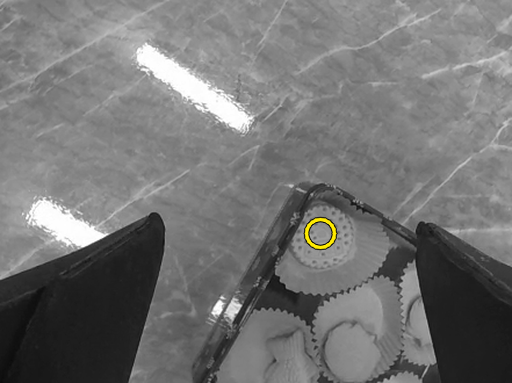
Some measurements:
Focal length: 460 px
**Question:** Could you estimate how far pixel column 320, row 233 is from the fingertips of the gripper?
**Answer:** 7.2 in.

